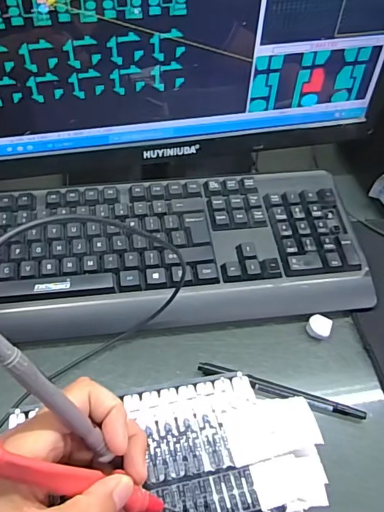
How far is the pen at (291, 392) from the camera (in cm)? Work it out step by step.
Edges: (197, 365), (365, 418)
Real span parallel to the image plane ≈ 14.9 cm
Span in the image = sqrt((365 - 197)^2 + (418 - 365)^2) = 176 px
Focal length ≈ 430 px
Distance from the camera = focal length * real span / span in the image = 430 * 14.9 / 176 = 36.4 cm
